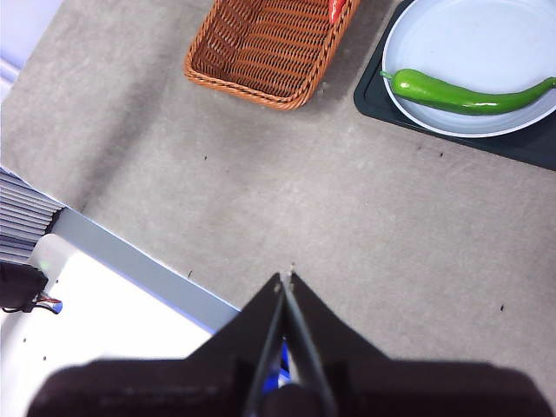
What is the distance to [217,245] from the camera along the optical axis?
19.39 inches

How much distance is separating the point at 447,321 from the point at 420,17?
0.338 meters

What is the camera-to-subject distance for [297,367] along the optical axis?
102 millimetres

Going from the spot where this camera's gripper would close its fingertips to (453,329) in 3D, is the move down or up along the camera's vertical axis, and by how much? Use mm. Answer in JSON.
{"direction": "down", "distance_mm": 88}

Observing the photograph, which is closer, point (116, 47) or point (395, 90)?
point (395, 90)

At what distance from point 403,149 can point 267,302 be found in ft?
1.234

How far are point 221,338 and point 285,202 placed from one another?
0.391m

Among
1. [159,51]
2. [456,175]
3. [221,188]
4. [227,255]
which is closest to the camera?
[456,175]

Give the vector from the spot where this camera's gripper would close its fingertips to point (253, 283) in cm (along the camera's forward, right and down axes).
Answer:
(33.8, -3.8, 6.1)

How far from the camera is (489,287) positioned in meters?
0.376

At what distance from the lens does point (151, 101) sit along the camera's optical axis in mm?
604

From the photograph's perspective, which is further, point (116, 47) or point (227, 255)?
point (116, 47)

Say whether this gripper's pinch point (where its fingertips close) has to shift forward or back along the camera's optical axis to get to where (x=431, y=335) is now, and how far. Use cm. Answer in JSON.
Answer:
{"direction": "forward", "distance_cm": 25.8}

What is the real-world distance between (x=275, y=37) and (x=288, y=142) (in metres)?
0.154

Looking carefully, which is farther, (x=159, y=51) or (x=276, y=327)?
(x=159, y=51)

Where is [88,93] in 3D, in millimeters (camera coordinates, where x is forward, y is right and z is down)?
(660, -330, -191)

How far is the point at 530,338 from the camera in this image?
1.159 feet

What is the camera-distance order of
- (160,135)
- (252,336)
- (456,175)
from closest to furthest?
(252,336) → (456,175) → (160,135)

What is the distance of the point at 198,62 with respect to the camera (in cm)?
51.6

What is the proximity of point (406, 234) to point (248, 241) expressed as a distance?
185mm

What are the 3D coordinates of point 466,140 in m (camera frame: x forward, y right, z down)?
(0.417, 0.193, -0.071)

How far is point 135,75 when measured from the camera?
2.073 feet

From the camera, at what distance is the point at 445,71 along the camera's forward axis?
442 mm

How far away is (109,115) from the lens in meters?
0.627

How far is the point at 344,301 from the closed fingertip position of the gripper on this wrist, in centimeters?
31.0

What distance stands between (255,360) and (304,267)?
37.0 centimetres

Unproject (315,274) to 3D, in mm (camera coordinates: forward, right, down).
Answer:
(438, 35, 75)
